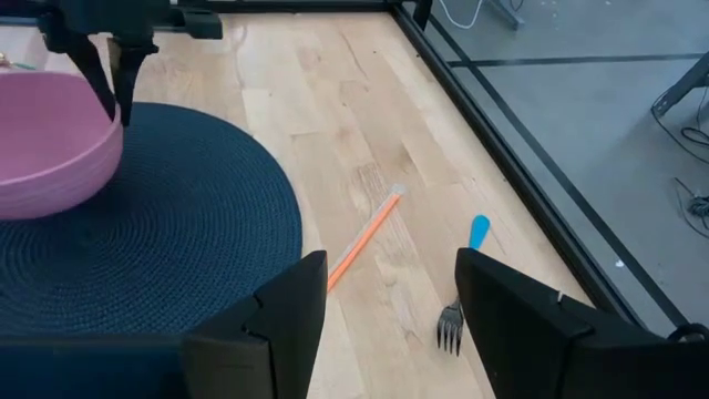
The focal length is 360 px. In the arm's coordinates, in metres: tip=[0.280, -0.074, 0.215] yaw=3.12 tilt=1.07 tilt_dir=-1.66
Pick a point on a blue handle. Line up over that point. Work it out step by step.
Blue handle: pixel (479, 231)
Going straight down, the gripper lands: below the picture
Error right in the picture ≈ 0.152 m
Error up in the picture ≈ 0.175 m
Picture right, in the arm's axes = (cos(yaw), sin(yaw)) = (cos(3.12), sin(3.12)) = (-1.000, 0.022)
Picture up, in the arm's axes = (-sin(yaw), cos(yaw)) = (-0.022, -1.000)
Move = error right · picture right + error up · picture up = 0.152 · (-1.000, 0.022) + 0.175 · (-0.022, -1.000) = (-0.156, -0.172) m
New position = tip + move = (0.280, -0.074) + (-0.156, -0.172) = (0.124, -0.246) m
Length of the move = √((-0.156)² + (-0.172)²) = 0.232 m
Lined up already (within 0.02 m)? 0.232 ≥ 0.02, so no
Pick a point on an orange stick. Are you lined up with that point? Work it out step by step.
Orange stick: pixel (366, 237)
Going straight down, the gripper lands: below the picture
Error right in the picture ≈ 0.025 m
Error up in the picture ≈ 0.157 m
Picture right, in the arm's axes = (cos(yaw), sin(yaw)) = (cos(3.12), sin(3.12)) = (-1.000, 0.022)
Picture up, in the arm's axes = (-sin(yaw), cos(yaw)) = (-0.022, -1.000)
Move = error right · picture right + error up · picture up = 0.025 · (-1.000, 0.022) + 0.157 · (-0.022, -1.000) = (-0.028, -0.156) m
New position = tip + move = (0.280, -0.074) + (-0.028, -0.156) = (0.252, -0.230) m
Length of the move = √((-0.028)² + (-0.156)²) = 0.158 m
Lined up (within 0.02 m)? 0.158 ≥ 0.02, so no
